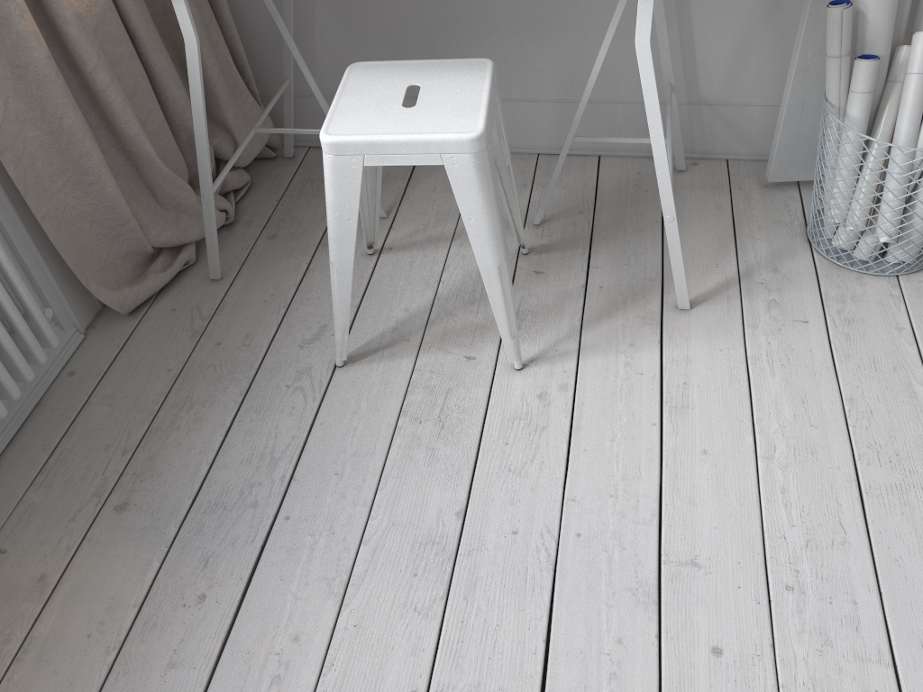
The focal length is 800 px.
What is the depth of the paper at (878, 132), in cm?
174.5
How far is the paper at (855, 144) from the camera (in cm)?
174.2
